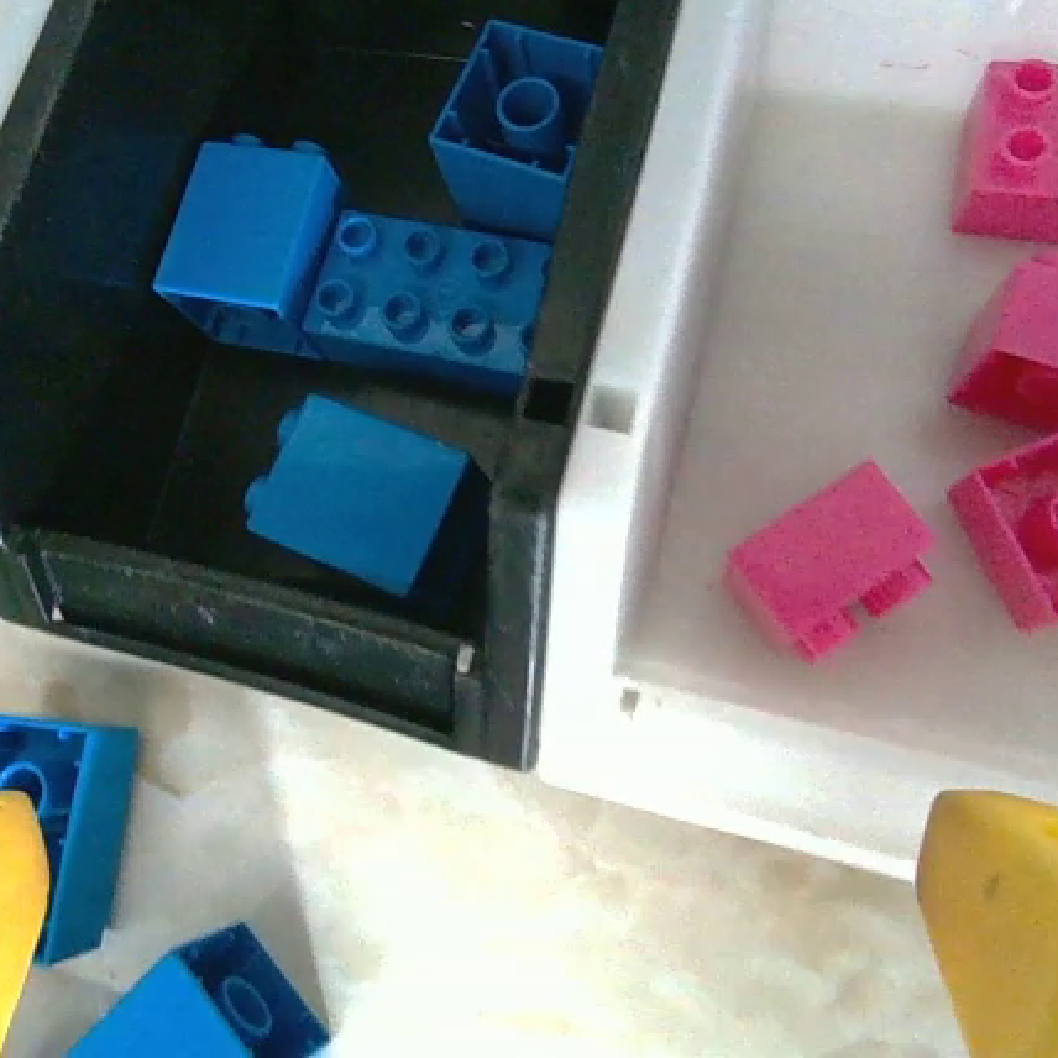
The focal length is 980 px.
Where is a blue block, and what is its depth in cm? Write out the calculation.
Position in the image: (507, 132)
Opposite edges: (483, 225), (533, 31)
Size in the image = sqrt((533 - 483)^2 + (225 - 31)^2) = 200 px
Real size: about 4.2 cm
Depth = focal length * real size / size in the image = 980 * 4.2 / 200 = 20.6 cm
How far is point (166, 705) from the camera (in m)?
0.230
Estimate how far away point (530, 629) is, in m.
0.156
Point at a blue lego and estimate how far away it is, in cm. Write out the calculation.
Position in the image: (418, 297)
Opposite edges: (411, 370), (440, 224)
Size in the image = sqrt((440 - 411)^2 + (370 - 224)^2) = 149 px
Real size: about 3.3 cm
Depth = focal length * real size / size in the image = 980 * 3.3 / 149 = 21.7 cm
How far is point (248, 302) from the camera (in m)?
0.213
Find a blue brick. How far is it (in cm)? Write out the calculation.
Position in the image: (255, 218)
Opposite edges: (231, 341), (262, 145)
Size in the image = sqrt((262 - 231)^2 + (341 - 145)^2) = 198 px
Real size: about 4.6 cm
Depth = focal length * real size / size in the image = 980 * 4.6 / 198 = 22.8 cm
